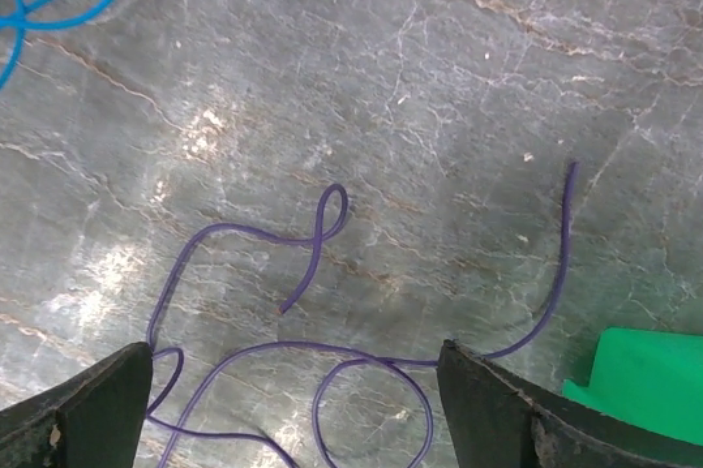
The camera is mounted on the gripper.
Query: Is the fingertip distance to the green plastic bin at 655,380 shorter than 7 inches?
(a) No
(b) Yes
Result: b
